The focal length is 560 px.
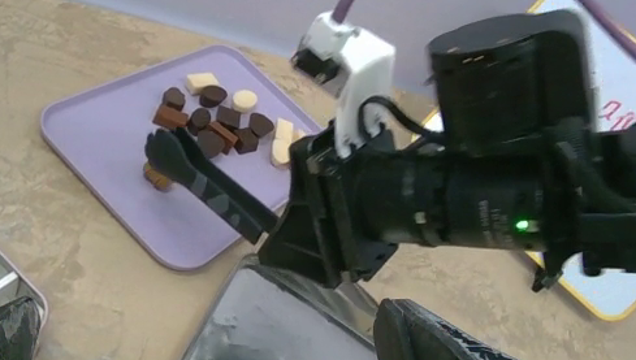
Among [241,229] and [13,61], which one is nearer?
[241,229]

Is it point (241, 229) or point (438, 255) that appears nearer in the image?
point (241, 229)

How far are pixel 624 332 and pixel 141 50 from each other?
2.395 feet

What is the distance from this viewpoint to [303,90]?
0.774 meters

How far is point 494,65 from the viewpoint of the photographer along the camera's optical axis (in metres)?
0.264

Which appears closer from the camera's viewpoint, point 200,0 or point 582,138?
point 582,138

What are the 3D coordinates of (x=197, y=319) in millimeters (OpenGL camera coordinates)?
(-106, -122, -474)

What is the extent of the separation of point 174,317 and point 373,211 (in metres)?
0.224

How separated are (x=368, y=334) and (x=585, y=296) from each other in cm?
34.1

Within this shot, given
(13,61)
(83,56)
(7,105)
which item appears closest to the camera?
(7,105)

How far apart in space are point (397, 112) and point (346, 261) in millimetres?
95

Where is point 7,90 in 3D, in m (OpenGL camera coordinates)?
(-0.307, 0.089, -0.522)

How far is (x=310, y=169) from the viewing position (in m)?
0.334

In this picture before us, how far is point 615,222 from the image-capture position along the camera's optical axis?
258 mm

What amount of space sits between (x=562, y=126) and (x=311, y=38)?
13.7 centimetres

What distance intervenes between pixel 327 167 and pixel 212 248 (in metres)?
0.236

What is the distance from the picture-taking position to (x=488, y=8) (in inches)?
33.16

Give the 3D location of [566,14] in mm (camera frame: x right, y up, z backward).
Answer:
(108, 72, -267)

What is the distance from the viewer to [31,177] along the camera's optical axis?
0.476m

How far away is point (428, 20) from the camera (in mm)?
833

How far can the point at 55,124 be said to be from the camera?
1.718ft

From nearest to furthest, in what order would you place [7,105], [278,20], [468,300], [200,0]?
[7,105]
[468,300]
[200,0]
[278,20]

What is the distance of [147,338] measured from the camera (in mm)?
439
